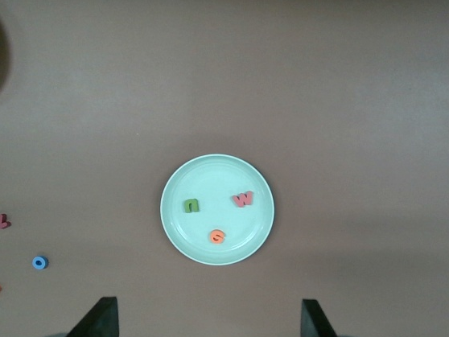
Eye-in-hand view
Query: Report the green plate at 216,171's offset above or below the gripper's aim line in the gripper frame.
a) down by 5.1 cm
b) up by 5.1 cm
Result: b) up by 5.1 cm
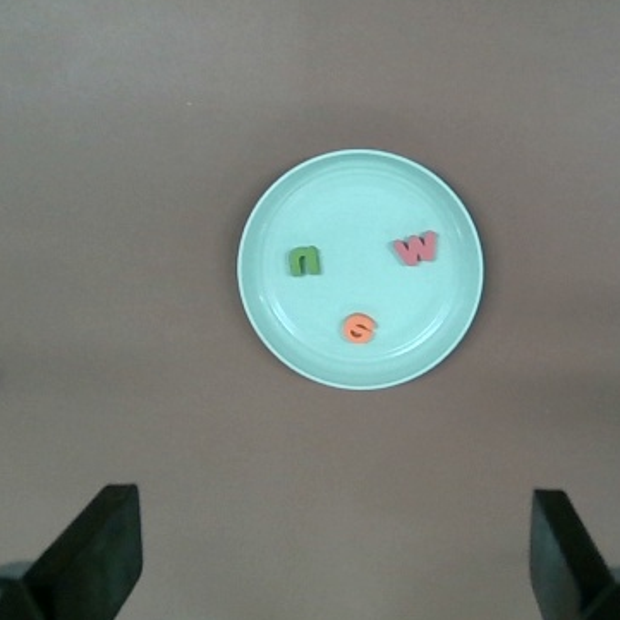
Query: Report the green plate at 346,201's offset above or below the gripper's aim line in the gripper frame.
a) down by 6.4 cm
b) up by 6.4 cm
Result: b) up by 6.4 cm
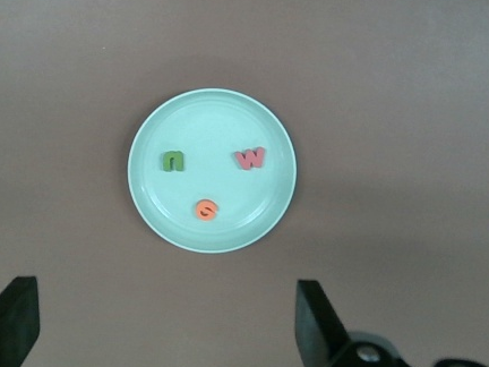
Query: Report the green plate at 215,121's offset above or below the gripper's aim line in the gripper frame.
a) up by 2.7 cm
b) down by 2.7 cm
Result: a) up by 2.7 cm
